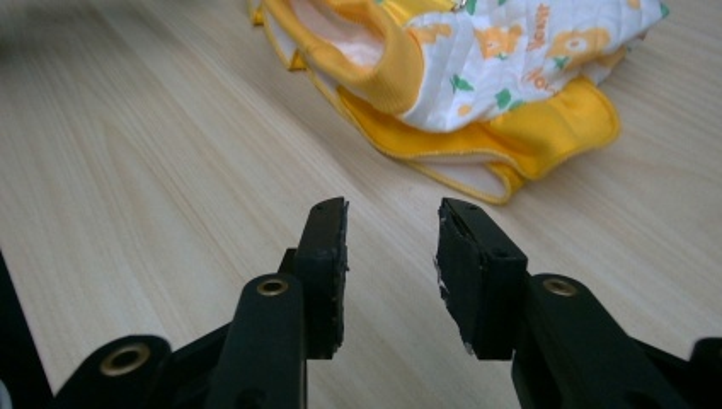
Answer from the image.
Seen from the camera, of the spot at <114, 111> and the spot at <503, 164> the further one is the spot at <114, 111>.
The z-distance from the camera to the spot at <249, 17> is 10.0 inches.
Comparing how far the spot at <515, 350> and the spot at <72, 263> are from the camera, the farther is the spot at <72, 263>.
